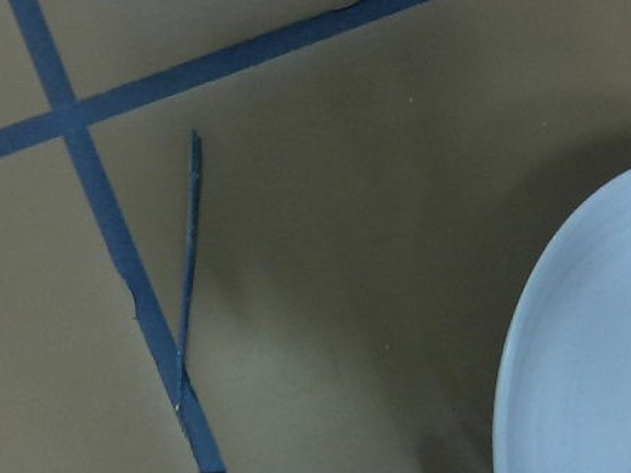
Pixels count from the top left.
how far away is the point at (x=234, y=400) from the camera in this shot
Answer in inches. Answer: 10
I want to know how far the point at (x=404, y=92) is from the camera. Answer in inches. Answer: 10
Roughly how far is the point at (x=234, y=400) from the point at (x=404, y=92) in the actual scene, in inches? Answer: 5
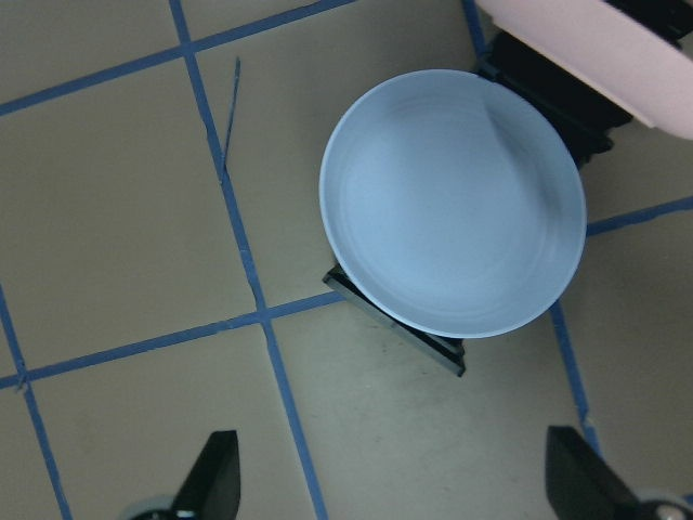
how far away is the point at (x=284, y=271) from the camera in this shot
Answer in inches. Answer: 17
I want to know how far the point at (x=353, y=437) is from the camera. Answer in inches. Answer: 17
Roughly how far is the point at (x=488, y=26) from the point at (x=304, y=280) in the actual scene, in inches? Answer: 10
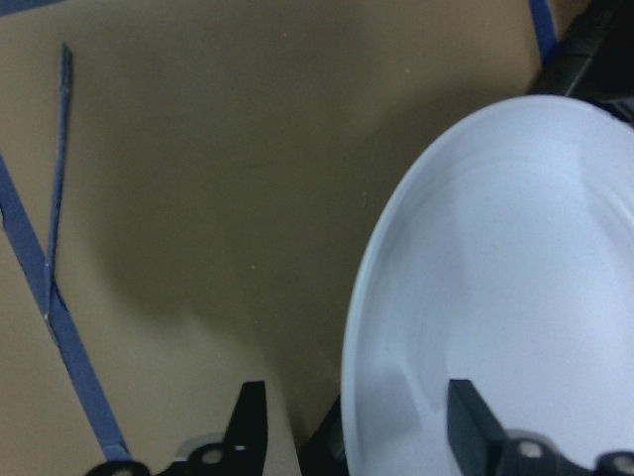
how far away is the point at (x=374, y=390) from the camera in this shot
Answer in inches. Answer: 6
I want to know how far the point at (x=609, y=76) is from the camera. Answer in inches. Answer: 7
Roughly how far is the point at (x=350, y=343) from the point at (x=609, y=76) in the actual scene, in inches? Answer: 6
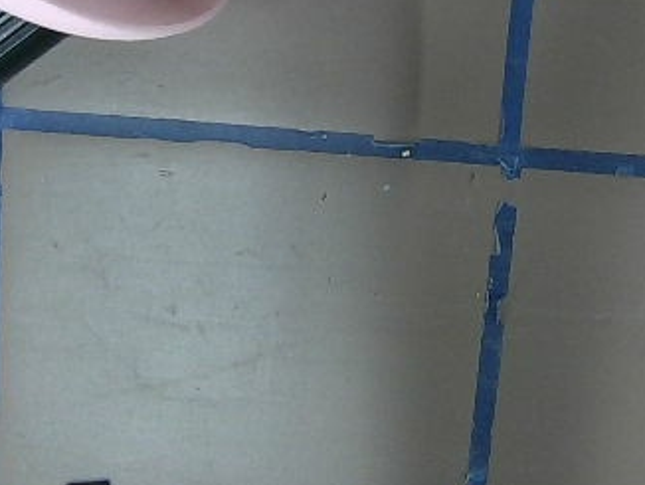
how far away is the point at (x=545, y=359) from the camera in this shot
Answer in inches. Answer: 17
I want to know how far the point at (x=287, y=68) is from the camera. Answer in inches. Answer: 16
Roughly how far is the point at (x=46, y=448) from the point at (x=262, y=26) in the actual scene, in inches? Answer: 9
